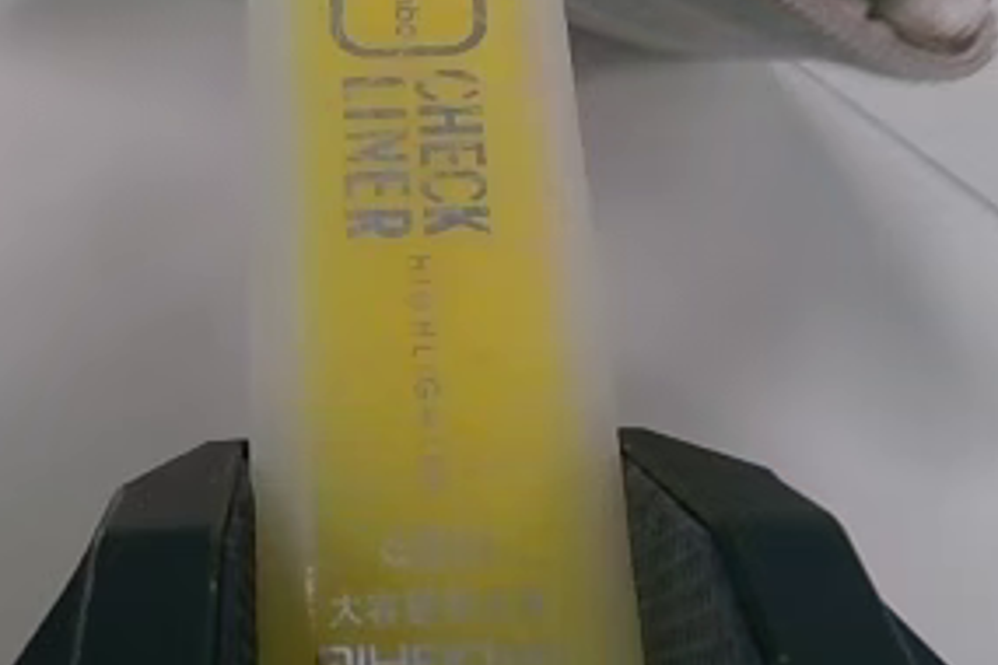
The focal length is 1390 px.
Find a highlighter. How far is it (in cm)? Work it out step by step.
Location: (432, 229)
Endpoints: (272, 231), (586, 209)
Apparent size = √((586 - 272)² + (231 - 209)²) = 315 px
Real size ≈ 2.2 cm
Distance from the camera = focal length · real size / apparent size = 1390 · 2.2 / 315 = 9.7 cm
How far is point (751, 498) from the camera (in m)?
0.080
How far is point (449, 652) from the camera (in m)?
0.083
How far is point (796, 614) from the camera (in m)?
0.069
